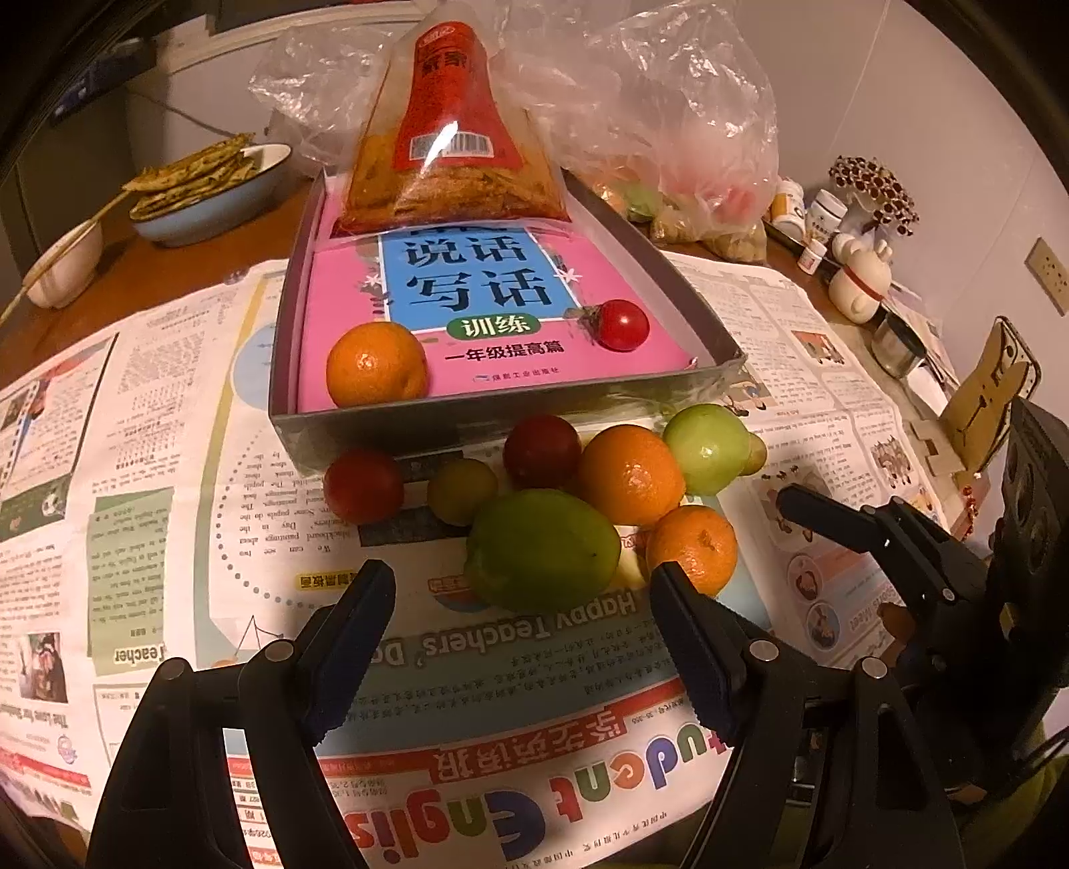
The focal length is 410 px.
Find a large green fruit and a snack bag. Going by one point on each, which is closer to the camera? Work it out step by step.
Large green fruit: at (540, 548), depth ≈ 12.4 cm
Snack bag: at (447, 154), depth ≈ 22.8 cm
Comparison: 12.4 < 22.8
Closer to the camera: large green fruit
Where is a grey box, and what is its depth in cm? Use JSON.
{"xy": [508, 409], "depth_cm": 16.2}
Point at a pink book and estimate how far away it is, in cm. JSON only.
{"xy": [534, 347], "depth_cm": 21.0}
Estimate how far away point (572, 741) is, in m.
0.121
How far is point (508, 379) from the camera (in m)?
0.193
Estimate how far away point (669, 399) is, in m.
0.197
